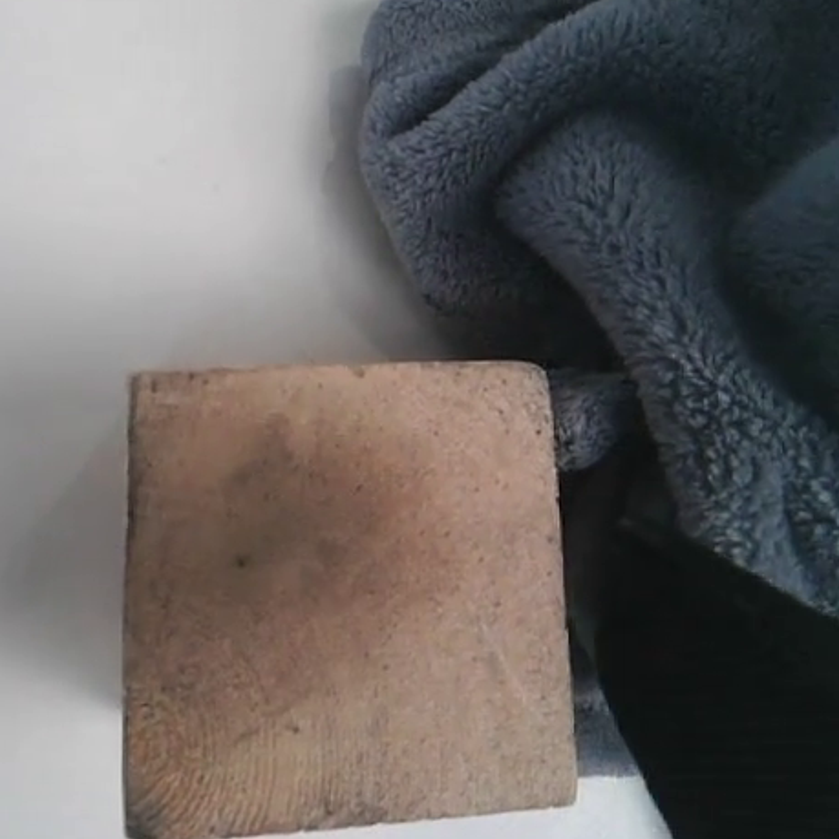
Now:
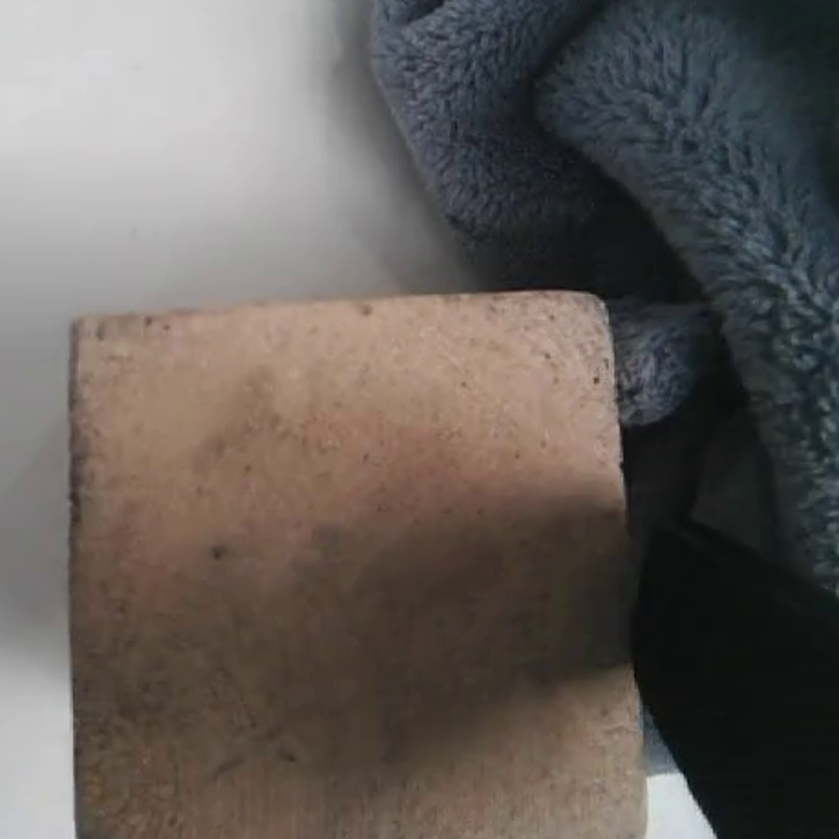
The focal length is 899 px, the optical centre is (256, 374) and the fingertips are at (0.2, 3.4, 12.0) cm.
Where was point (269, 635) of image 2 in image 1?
[280, 629]
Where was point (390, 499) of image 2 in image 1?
[377, 522]
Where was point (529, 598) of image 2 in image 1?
[484, 604]
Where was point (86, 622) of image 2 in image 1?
[137, 615]
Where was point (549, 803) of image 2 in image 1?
[499, 770]
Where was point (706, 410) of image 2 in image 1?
[628, 461]
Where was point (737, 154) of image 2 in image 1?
[650, 257]
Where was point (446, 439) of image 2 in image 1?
[422, 476]
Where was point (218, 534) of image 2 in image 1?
[242, 547]
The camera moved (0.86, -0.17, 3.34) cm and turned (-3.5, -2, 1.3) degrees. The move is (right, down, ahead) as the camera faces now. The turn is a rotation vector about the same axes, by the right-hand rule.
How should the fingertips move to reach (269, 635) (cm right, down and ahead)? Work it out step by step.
Match in image 1: (280, 629)
Lens distortion: small
Without the rotation = (280, 629) rotated by (3.5, 2, -1.3) degrees = (316, 570)
Shift in y = 570 - 635 = -65 px
Pixels from centre = 570 - 374 = 196 px
Depth = (focal length · move down - pixels from centre · move ahead) / shift = (899 · (-0.17) - 196 · 3.34) / (-65) = (-152.83 - 654.64) / (-65) = -807.47 / (-65) = 12.4 cm
Right of the camera = (x - centre x) · depth / focal length = (269 - 256) · 12.4 / 899 = 0.2 cm
Down from the camera = (y - centre y) · depth / focal length = (635 - 374) · 12.4 / 899 = 3.6 cm
Offset = (right, down, depth) - fingertips = (0.2, 3.6, 12.4) - (0.2, 3.4, 12.0) = (0.0, 0.2, 0.4) cm
Between the fingers? yes
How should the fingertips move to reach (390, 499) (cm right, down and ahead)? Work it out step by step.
Match in image 1: (377, 522)
Lens distortion: small, but there's too little parallax to triangulate reliably
Depth ≈ 12.4 cm
Right of the camera = (x - centre x) · depth / focal length = (390 - 256) · 12.4 / 899 = 1.8 cm
Down from the camera = (y - centre y) · depth / focal length = (499 - 374) · 12.4 / 899 = 1.7 cm
Offset = (right, down, depth) - fingertips = (1.8, 1.7, 12.4) - (0.2, 3.4, 12.0) = (1.6, -1.7, 0.4) cm
Between the fingers? maybe
